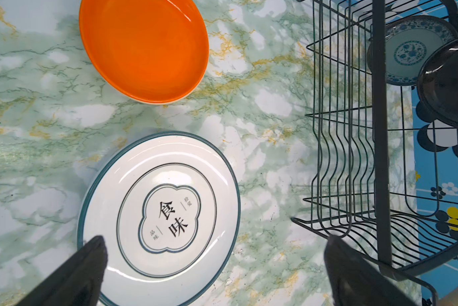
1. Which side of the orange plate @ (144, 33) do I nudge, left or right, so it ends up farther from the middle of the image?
Right.
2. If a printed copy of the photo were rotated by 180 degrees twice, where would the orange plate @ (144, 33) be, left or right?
Left.
